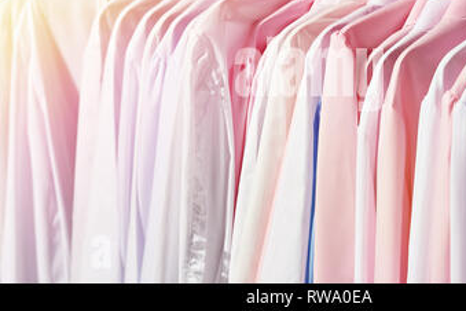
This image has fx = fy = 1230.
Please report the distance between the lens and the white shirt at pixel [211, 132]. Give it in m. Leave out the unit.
2.25
